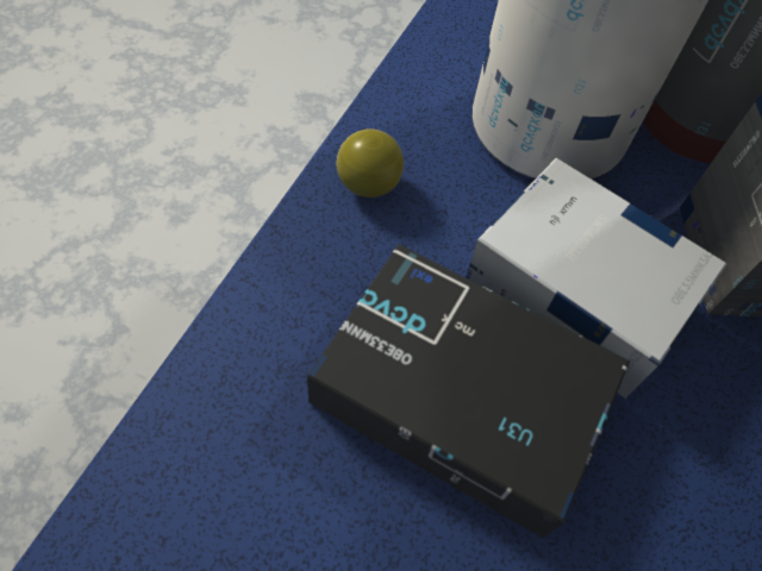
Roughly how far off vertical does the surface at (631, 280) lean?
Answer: 90 degrees
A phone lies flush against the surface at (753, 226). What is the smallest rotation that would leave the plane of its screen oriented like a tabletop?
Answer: 90 degrees
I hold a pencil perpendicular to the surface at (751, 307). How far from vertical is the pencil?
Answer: 90 degrees
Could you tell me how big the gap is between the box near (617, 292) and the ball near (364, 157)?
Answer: 4.7 cm
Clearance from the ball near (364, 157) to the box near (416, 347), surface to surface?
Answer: 3.4 cm
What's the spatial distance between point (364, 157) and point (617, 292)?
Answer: 10.9 cm
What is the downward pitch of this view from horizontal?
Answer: 59 degrees
